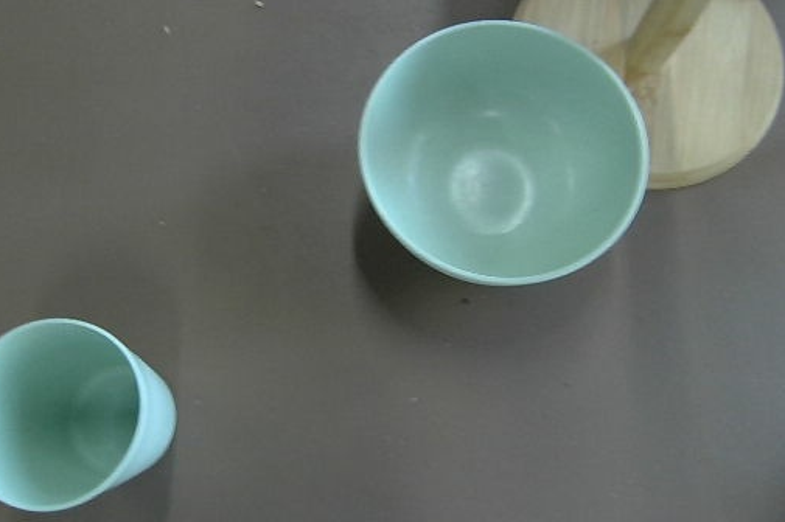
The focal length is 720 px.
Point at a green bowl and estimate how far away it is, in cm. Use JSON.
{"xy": [505, 156], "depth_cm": 38.6}
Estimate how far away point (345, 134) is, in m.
0.406
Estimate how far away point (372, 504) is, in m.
0.355
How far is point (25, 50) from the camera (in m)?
0.428
